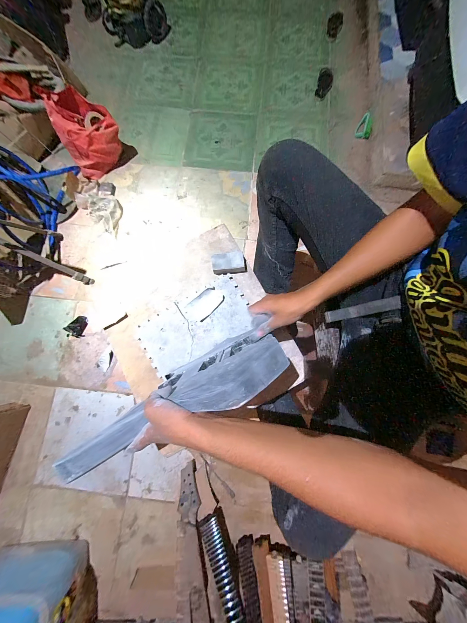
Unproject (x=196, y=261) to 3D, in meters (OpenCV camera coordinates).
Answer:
(-0.109, -0.147, 0.613)

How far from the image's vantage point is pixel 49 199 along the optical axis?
1032 millimetres

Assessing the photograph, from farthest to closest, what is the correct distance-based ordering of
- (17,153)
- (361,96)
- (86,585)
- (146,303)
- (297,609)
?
(361,96) > (17,153) > (86,585) > (297,609) > (146,303)

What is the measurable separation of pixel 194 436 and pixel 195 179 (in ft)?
3.967

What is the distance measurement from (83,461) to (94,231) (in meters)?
1.084

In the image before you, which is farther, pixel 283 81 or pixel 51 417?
pixel 283 81

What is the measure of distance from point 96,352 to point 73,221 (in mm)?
693

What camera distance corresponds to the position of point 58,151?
1073 millimetres

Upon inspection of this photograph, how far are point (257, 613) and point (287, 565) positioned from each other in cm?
16.8

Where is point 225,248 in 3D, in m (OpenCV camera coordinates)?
(-0.024, -0.185, 0.621)

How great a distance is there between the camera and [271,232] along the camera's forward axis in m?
0.537

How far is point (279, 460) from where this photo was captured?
9.01 inches

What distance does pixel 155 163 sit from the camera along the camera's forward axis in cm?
113.2

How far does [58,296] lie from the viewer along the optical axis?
1.007 metres

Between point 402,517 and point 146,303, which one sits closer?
point 402,517

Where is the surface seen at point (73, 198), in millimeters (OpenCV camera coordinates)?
(-786, -554, 1026)

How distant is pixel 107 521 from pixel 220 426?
3.333 ft

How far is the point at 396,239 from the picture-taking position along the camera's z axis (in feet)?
1.113

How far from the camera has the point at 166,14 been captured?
1165 mm

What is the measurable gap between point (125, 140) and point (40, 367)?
4.065 ft

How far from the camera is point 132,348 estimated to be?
570 mm

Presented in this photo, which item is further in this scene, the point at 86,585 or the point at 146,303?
the point at 86,585

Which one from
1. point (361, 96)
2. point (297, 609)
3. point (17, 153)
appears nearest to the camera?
point (297, 609)
